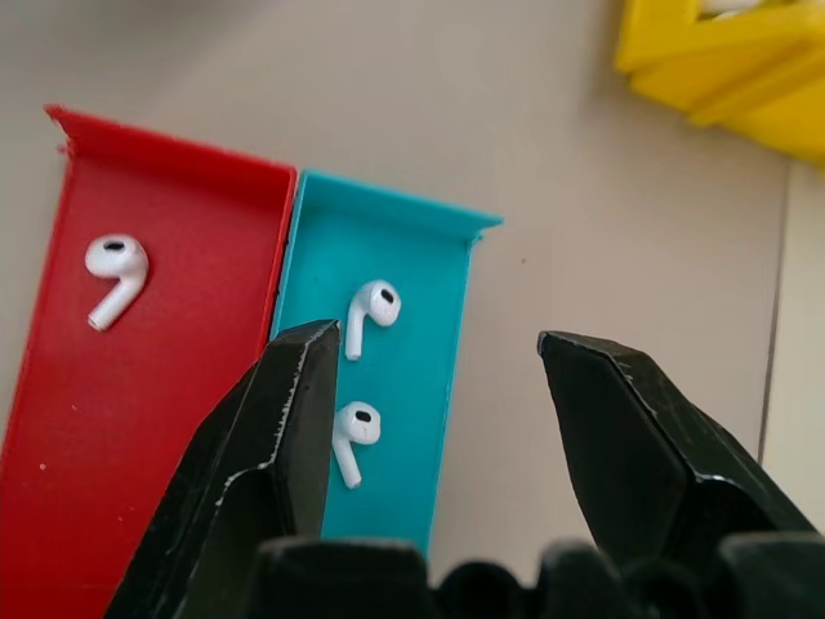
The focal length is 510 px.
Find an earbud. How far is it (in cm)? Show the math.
Position in the image: (116, 257)
Edge pixels: (116, 235), (116, 319)
Size in the image = 319 - 235 = 84 px
Physical size ≈ 2.7 cm
Distance = focal length * physical size / size in the image = 510 * 2.7 / 84 = 16.4 cm
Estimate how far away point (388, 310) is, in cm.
18.3
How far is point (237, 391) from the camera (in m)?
0.07
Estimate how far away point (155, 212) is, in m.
0.17
